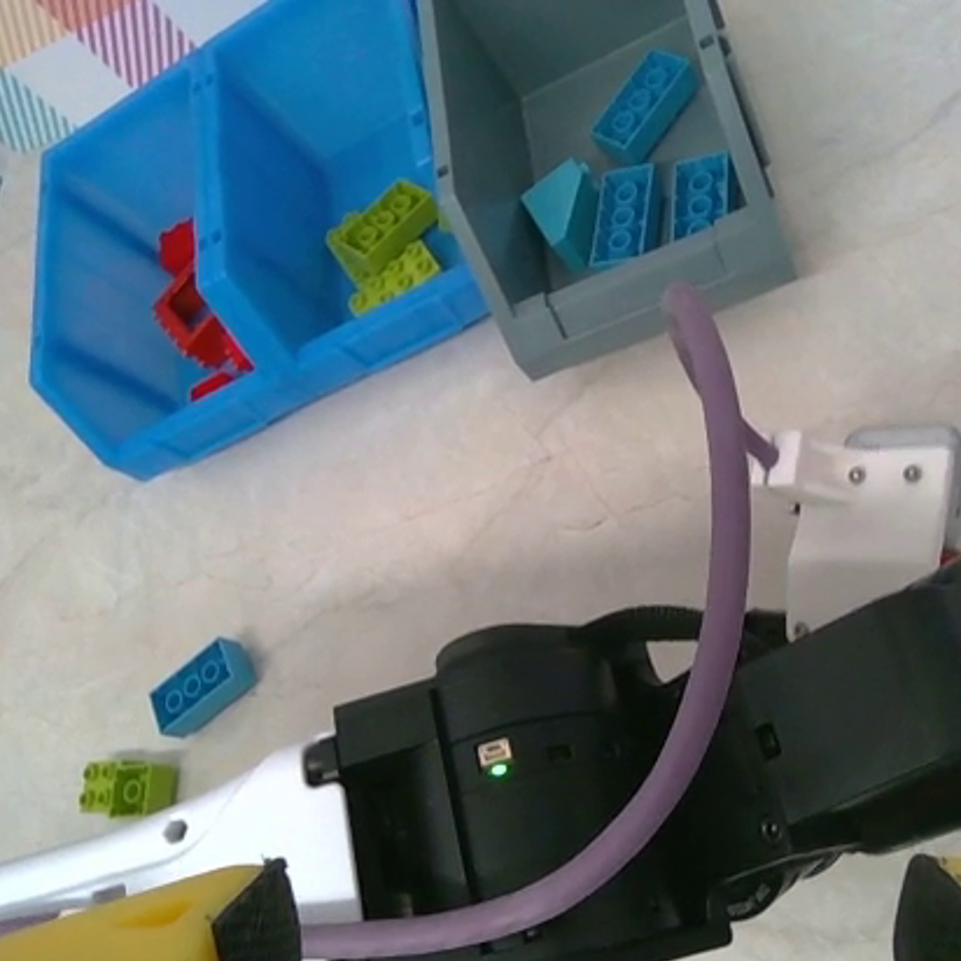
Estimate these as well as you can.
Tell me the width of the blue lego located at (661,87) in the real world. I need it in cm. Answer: 4 centimeters
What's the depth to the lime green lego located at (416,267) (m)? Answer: 0.58 meters
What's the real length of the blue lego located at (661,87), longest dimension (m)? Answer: 0.07 meters
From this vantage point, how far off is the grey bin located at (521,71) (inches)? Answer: 24 inches
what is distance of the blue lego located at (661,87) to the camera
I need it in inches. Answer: 21 inches
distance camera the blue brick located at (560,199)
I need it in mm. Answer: 532 millimeters
